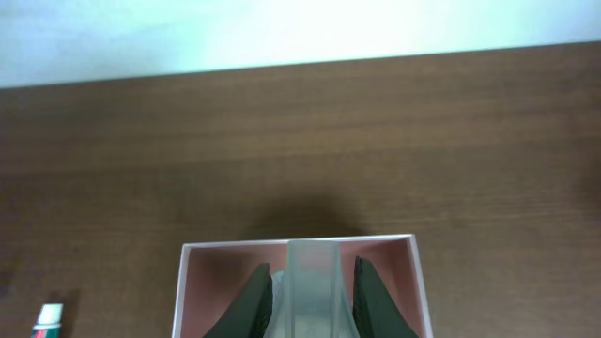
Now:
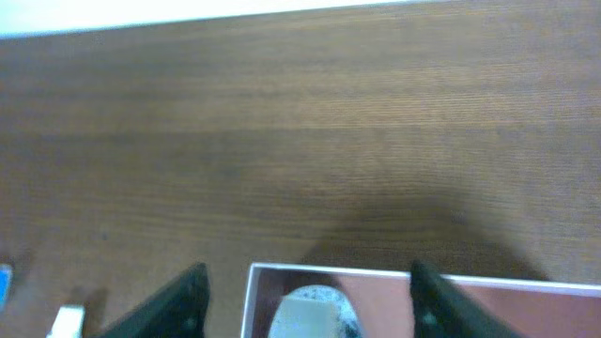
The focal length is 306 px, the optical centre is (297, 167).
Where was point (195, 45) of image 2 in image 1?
[145, 98]
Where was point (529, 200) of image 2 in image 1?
[373, 197]
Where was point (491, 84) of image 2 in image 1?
[353, 122]
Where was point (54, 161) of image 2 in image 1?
[28, 194]
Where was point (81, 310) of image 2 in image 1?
[60, 305]
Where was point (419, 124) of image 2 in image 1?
[306, 151]
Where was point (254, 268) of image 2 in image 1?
[185, 247]
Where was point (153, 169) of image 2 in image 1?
[114, 195]
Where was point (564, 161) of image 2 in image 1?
[394, 171]
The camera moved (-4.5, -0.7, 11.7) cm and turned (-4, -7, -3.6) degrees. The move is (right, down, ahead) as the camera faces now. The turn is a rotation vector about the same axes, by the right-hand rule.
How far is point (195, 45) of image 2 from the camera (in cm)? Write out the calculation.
Same point in image 1: (145, 98)
Lens distortion: small
Without the rotation = (145, 98) rotated by (4, 7, 3.6) degrees = (192, 71)
Parallax in y = 71 - 45 = 26 px
Pixels from centre = 71 - 167 = -96 px
Depth = (focal length * move down - pixels from centre * move ahead) / parallax = (306 * (-0.7) - (-96) * 11.7) / 26 = (-214.2 - (-1123.2)) / 26 = 909 / 26 = 35.0 cm
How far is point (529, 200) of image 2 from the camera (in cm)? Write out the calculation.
Same point in image 1: (373, 197)
Lens distortion: small
Without the rotation = (373, 197) rotated by (4, 7, 3.6) degrees = (412, 182)
Parallax in x = 412 - 529 = -117 px
Pixels from centre = 412 - 297 = 115 px
Depth = (focal length * move right - pixels from centre * move ahead) / parallax = (306 * (-4.5) - 115 * 11.7) / (-117) = (-1377 - 1345.5) / (-117) = -2722.5 / (-117) = 23.3 cm
